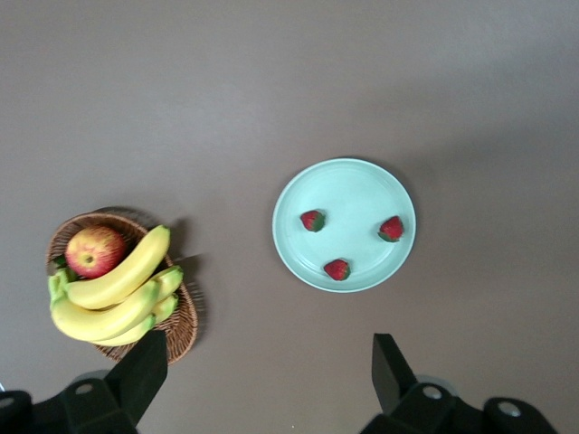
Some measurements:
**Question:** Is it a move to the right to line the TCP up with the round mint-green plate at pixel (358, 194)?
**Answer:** Yes.

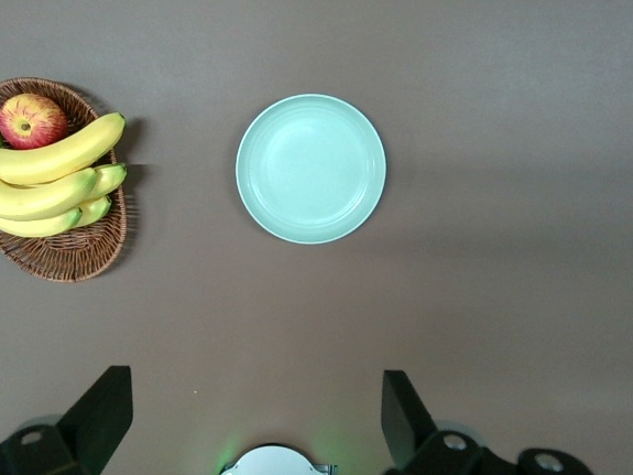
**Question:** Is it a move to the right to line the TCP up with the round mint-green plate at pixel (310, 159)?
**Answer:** Yes.

